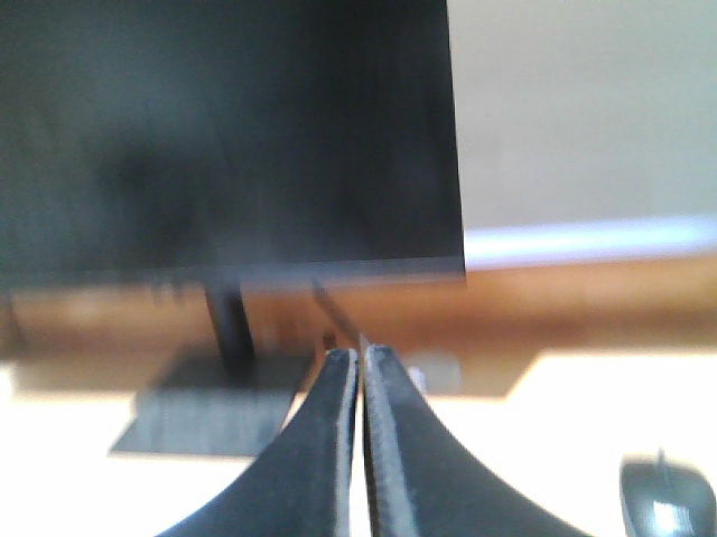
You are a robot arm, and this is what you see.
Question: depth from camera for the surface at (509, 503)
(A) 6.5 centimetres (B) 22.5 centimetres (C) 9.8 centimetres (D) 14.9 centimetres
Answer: A

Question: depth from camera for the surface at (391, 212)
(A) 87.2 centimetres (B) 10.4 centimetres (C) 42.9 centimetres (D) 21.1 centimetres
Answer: C

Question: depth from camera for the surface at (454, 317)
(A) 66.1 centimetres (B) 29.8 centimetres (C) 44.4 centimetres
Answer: A

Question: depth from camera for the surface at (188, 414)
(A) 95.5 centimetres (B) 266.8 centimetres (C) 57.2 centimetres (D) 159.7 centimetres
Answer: C

